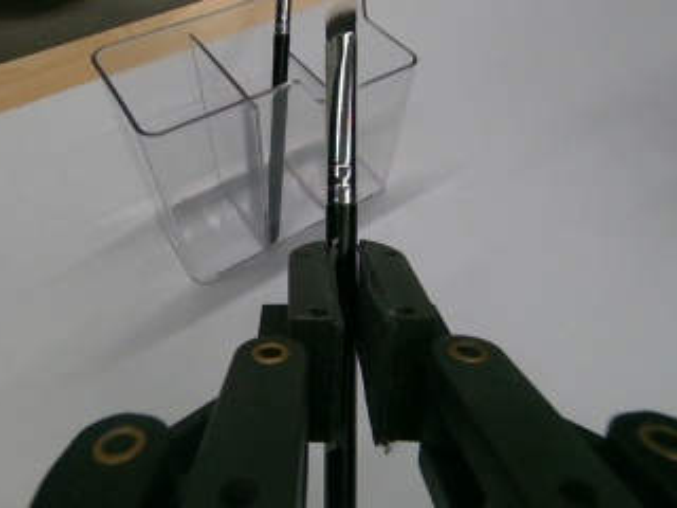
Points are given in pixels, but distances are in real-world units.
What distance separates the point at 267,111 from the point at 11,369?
0.168m

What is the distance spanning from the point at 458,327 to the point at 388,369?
0.162m

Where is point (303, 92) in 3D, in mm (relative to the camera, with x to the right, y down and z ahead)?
(-14, -63, 177)

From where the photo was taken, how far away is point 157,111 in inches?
7.57

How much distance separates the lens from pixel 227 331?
8.67 inches

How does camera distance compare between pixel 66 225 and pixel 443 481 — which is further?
pixel 66 225

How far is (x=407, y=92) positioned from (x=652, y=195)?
176 millimetres

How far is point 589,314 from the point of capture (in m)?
0.242

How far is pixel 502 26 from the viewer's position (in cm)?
38.9

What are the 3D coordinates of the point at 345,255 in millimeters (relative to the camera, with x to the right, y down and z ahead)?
(1, 0, 90)

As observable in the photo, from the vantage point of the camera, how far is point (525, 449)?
0.178 ft

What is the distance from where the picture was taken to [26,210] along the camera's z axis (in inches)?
9.89

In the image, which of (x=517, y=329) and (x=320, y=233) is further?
(x=320, y=233)

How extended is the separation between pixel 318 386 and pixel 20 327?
205mm

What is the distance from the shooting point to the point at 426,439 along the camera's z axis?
0.257ft

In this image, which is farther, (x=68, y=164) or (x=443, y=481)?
(x=68, y=164)

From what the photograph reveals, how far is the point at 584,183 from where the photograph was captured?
0.963 feet

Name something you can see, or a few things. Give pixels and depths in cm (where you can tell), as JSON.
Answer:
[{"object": "makeup brush", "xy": [339, 136], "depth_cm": 8.9}, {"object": "clear organizer", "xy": [257, 136]}]
